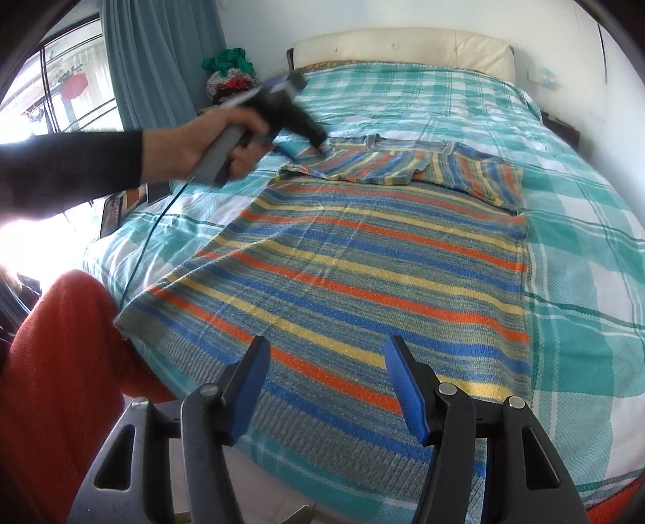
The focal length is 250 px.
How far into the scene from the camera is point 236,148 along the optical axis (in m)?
0.24

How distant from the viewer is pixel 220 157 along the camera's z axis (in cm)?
22.5

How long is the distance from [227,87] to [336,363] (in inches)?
97.57

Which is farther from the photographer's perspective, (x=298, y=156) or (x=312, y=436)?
(x=298, y=156)

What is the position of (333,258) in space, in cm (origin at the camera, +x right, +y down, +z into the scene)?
(0.6, -1.9, 23.7)

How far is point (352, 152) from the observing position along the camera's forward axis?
1.396 ft

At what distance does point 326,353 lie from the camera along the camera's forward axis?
0.17 m

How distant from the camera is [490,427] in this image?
0.187 feet

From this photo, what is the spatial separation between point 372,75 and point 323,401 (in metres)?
1.68

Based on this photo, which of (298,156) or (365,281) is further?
(298,156)

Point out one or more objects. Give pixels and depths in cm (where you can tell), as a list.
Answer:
- shoulders (402, 163): 36.3 cm
- red garment (61, 362)
- striped knit sweater (362, 258): 22.9 cm
- cream headboard (402, 45)

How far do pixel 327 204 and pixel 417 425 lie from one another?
10.98 inches

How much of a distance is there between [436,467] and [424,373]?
0.138 feet

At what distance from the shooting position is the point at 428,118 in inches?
23.93

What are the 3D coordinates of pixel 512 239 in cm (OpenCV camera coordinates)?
(20.1, -4.1, 21.2)

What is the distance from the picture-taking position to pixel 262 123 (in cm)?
23.3

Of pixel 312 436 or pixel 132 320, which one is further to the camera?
pixel 132 320

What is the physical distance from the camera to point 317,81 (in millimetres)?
1283
